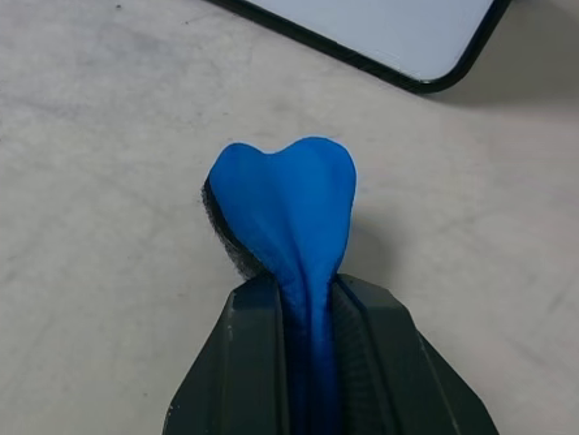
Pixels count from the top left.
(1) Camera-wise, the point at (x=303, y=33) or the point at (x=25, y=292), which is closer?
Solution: The point at (x=25, y=292)
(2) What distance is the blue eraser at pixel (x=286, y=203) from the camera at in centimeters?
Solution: 10.9 cm
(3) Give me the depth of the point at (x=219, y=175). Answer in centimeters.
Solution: 11.1 cm
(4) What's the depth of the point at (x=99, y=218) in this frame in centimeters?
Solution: 12.8 cm
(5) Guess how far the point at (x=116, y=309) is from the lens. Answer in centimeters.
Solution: 11.5 cm
